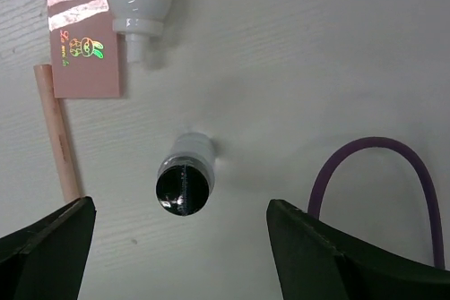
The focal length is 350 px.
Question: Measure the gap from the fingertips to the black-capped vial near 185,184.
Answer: 4 centimetres

